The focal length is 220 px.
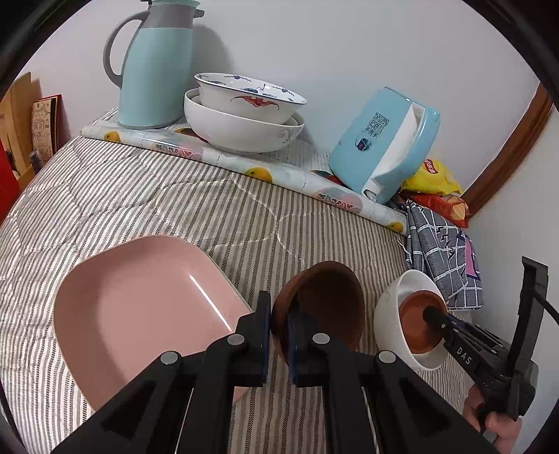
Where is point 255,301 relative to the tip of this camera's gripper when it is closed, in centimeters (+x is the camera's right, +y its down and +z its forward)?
(-1.9, 2.1, 6.8)

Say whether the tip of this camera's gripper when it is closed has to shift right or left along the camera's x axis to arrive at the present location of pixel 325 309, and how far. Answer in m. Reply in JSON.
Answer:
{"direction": "right", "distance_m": 0.032}

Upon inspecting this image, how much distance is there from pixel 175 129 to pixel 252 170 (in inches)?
7.00

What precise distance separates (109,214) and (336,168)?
0.356 m

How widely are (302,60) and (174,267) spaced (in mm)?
408

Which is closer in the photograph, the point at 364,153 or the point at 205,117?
the point at 205,117

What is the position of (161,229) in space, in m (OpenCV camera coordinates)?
(-0.121, -0.014, 0.205)

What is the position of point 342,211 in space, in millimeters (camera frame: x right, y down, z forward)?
(105, -49, 325)

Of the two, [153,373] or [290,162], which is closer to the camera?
[153,373]

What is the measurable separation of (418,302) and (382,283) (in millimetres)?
75

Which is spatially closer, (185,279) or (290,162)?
(185,279)

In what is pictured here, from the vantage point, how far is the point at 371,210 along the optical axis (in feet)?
1.038

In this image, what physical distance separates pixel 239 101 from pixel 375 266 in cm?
28.9

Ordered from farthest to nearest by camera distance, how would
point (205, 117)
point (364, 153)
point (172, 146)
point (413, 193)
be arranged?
point (413, 193), point (364, 153), point (172, 146), point (205, 117)

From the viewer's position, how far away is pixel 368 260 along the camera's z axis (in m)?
0.286

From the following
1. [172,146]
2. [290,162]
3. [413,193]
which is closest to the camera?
[172,146]

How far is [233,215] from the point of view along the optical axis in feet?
0.809

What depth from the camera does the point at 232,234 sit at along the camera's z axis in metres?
0.232

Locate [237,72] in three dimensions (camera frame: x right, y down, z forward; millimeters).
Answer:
(-76, -331, 314)

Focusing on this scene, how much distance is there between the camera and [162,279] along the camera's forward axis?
0.163 m

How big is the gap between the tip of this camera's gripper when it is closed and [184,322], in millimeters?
84

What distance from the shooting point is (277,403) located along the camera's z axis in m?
0.149

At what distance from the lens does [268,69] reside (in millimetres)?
311

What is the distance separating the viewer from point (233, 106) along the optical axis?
22.7 cm

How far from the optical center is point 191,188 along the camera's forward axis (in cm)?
24.7

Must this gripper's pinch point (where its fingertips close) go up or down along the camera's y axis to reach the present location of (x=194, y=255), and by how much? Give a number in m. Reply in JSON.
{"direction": "up", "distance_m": 0.024}

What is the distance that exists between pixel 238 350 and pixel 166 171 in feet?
0.852
